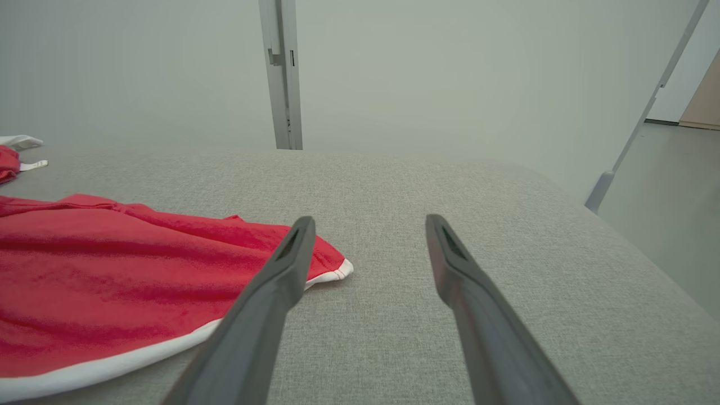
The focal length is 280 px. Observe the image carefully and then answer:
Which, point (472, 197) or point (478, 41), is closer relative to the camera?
point (472, 197)

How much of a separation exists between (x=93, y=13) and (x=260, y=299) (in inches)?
37.40

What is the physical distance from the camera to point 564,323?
0.736ft

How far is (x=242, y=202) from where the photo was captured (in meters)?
0.32

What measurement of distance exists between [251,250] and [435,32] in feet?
2.19

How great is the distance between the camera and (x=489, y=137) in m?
0.79

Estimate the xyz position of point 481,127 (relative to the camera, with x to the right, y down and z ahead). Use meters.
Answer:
(0.343, -0.207, 0.774)

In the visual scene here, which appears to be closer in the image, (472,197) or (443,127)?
(472,197)

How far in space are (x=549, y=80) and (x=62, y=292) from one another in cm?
95.2

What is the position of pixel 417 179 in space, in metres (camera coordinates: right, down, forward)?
(0.085, -0.033, 0.410)

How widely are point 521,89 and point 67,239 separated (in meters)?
0.89

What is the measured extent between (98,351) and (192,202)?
7.05 inches

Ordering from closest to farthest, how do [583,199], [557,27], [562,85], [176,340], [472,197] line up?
[176,340] < [472,197] < [557,27] < [562,85] < [583,199]

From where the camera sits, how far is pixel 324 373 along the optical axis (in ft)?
0.60

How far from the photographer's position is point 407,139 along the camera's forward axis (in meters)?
0.79

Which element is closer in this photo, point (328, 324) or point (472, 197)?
point (328, 324)

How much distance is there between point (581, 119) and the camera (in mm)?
760

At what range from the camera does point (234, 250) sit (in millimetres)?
224

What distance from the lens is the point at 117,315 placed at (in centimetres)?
18.1

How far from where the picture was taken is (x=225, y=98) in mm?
732

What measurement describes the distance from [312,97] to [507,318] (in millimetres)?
749

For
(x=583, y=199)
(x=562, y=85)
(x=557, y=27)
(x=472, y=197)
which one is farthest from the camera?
(x=583, y=199)

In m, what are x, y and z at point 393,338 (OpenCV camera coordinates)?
(0.025, 0.102, 0.206)
